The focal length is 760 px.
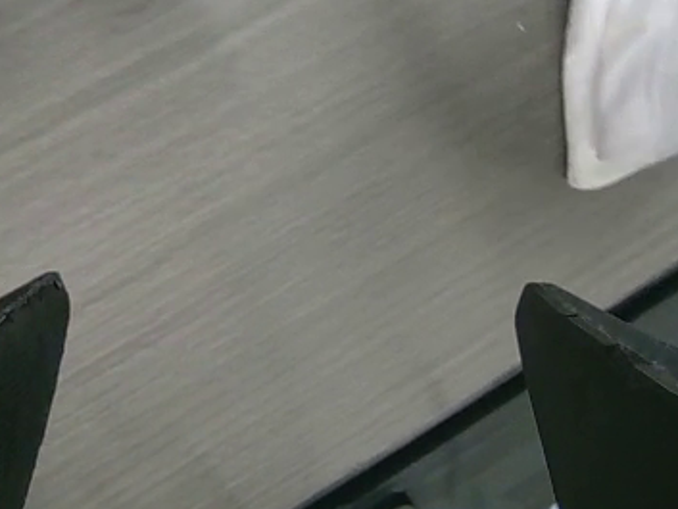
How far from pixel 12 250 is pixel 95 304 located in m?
0.037

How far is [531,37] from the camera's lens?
0.295 meters

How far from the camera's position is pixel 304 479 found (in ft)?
1.204

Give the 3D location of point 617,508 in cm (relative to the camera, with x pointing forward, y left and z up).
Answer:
(10.8, -3.8, -3.5)

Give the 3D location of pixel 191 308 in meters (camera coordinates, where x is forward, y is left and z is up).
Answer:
(0.292, 0.057, -0.020)

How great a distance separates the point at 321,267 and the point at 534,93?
113mm

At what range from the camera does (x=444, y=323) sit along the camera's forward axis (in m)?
0.355

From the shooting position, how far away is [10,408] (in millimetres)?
120

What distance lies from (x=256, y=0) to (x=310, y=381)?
0.551 feet

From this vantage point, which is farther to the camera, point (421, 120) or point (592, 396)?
point (421, 120)

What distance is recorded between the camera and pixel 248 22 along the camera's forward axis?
0.244 metres

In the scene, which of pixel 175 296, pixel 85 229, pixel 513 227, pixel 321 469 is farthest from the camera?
pixel 321 469

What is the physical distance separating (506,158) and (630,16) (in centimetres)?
7.4

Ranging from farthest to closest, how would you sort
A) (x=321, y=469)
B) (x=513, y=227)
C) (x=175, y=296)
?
(x=321, y=469)
(x=513, y=227)
(x=175, y=296)

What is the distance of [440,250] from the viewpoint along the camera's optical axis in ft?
1.085

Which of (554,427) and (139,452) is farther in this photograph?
(139,452)

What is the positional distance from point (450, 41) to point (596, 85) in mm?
72

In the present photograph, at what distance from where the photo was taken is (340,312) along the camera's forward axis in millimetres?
324

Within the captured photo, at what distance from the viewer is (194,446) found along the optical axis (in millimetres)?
327

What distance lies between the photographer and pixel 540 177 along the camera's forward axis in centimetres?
33.4

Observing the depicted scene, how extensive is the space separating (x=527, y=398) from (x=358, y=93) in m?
0.209

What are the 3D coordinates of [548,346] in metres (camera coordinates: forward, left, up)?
(0.133, -0.036, -0.016)

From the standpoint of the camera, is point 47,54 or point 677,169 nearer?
point 47,54
